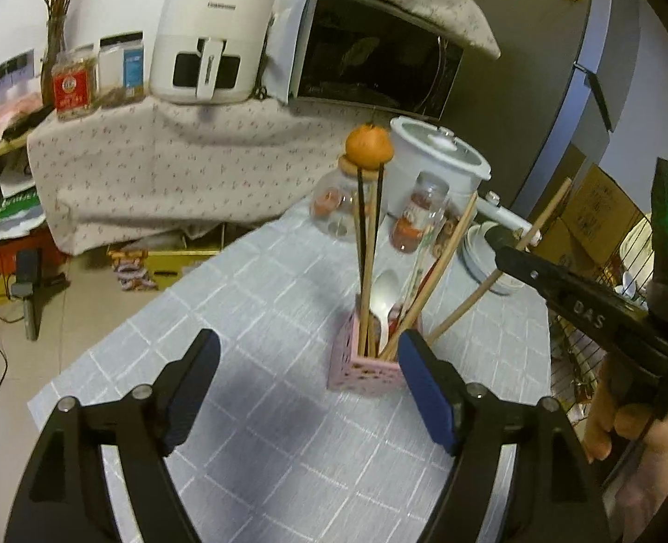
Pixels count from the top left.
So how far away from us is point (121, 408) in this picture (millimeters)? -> 59
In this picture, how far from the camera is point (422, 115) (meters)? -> 0.657
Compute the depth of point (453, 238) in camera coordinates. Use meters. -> 0.261
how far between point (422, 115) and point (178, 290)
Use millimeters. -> 705
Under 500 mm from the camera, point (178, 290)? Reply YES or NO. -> YES
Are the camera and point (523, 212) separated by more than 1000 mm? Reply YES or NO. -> NO
